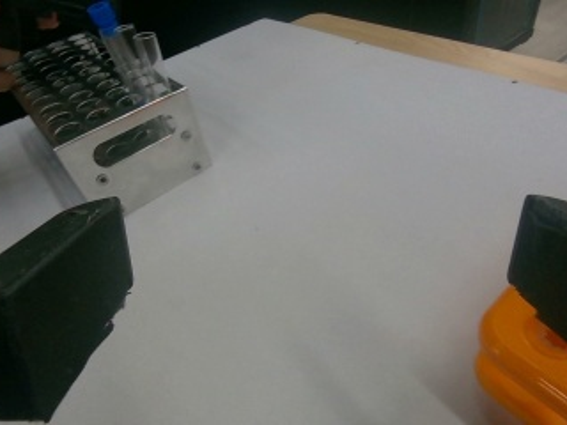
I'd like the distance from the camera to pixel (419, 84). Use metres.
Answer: Estimated at 0.382 metres.
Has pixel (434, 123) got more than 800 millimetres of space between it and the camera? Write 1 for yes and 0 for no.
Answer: 0
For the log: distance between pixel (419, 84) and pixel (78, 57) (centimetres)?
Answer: Estimated: 33.7 centimetres.
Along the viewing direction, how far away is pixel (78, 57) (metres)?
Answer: Roughly 0.378 metres from the viewpoint.
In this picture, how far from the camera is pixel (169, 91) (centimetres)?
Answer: I'd say 28.7 centimetres.
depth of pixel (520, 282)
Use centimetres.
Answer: 8.2 centimetres or so.
